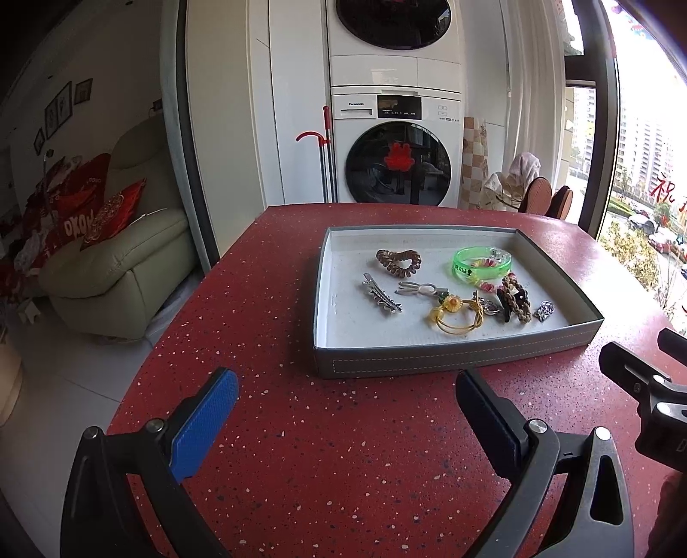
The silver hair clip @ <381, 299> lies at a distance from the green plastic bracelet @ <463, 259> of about 13.0 cm.
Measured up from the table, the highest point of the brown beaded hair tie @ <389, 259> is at 2.7 cm.
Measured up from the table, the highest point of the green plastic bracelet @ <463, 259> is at 3.4 cm.
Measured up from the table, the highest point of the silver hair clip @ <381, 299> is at 1.5 cm.
